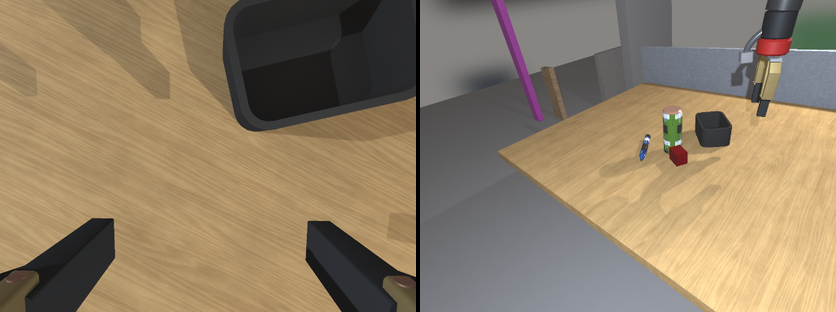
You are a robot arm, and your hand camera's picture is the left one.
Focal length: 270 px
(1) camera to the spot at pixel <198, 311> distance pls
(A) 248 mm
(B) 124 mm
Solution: (A)
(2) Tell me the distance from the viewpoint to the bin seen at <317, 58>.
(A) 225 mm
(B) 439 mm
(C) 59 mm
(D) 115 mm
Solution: (A)
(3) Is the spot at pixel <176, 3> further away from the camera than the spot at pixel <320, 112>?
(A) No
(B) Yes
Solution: (B)
